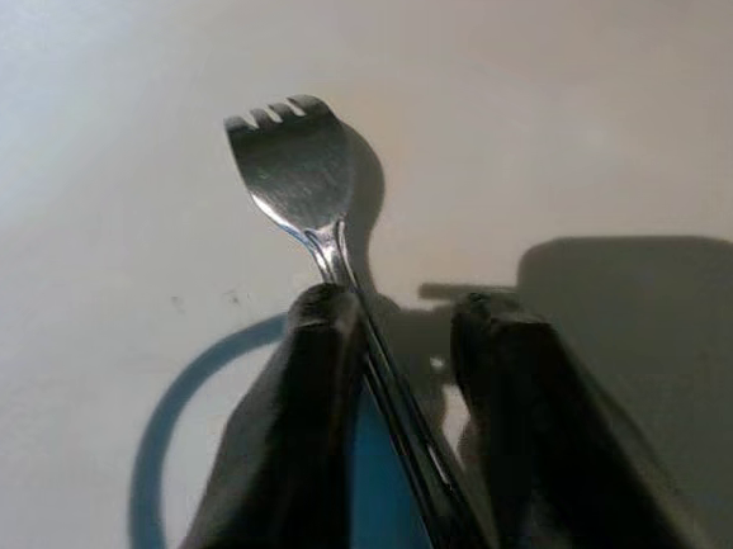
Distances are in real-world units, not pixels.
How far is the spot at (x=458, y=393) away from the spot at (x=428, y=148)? 6.3 centimetres
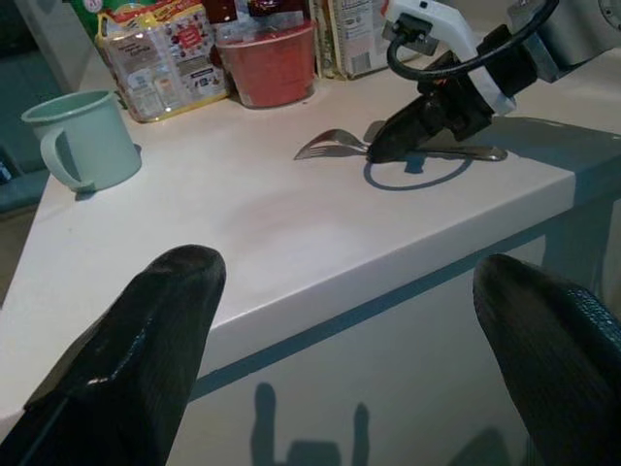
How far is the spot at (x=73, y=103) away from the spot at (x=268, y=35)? 24.5 centimetres
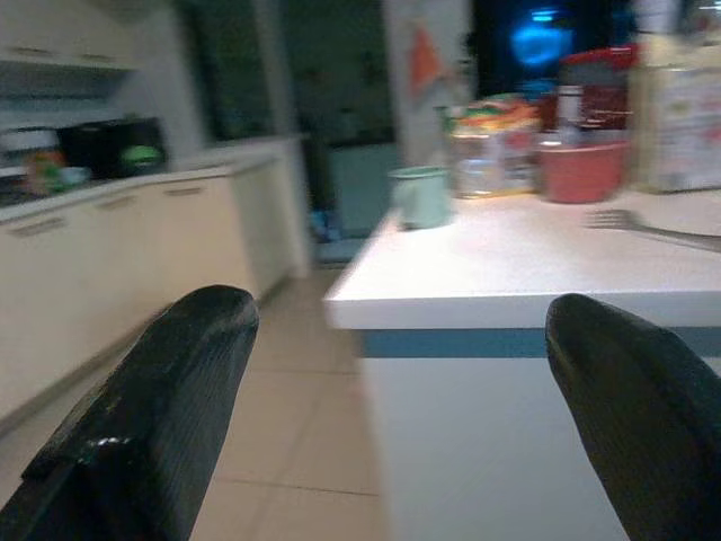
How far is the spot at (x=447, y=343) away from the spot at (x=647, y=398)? 38.9 centimetres
